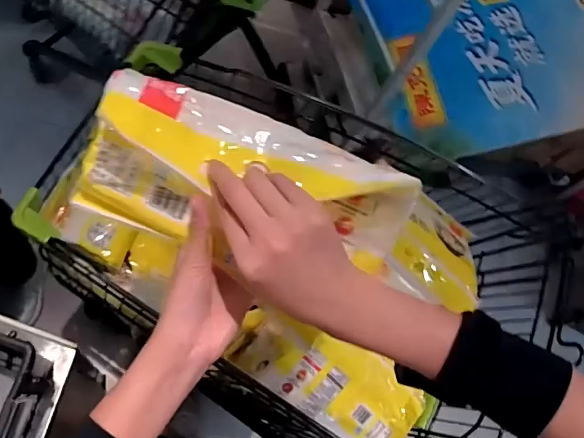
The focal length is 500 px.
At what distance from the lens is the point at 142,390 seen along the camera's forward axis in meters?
0.33

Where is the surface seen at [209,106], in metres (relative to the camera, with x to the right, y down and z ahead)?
(-0.060, -0.086, 0.376)

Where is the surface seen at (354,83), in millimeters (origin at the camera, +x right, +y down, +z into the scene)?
(188, -365, 1354)

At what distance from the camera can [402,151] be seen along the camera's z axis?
1.36 metres

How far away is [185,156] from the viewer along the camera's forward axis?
1.157 ft

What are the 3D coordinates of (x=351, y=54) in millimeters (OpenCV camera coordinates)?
(190, -451, 1356)

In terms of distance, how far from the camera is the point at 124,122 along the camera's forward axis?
336mm

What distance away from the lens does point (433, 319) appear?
1.077ft

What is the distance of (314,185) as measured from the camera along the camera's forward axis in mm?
374

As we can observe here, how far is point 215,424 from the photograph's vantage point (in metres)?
1.32

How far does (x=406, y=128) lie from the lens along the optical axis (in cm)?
115.5

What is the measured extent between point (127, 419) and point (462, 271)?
0.70 meters

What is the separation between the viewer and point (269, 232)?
309mm
